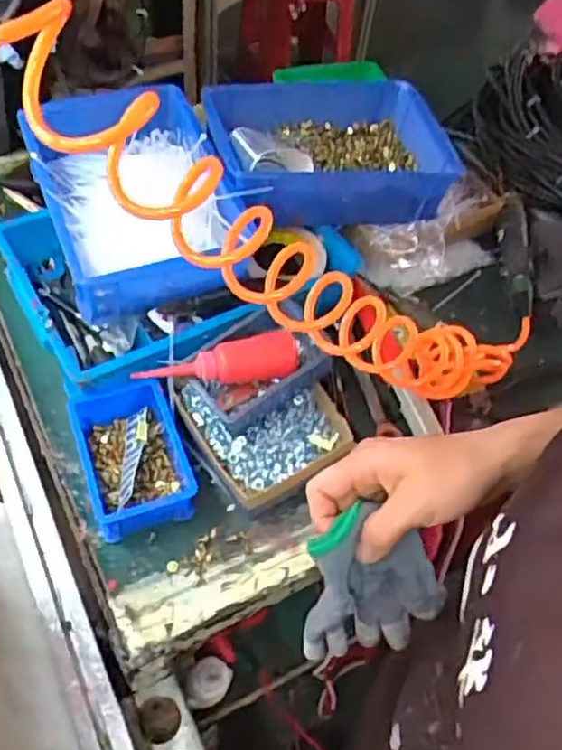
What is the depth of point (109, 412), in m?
0.667
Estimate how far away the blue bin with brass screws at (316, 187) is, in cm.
87.5
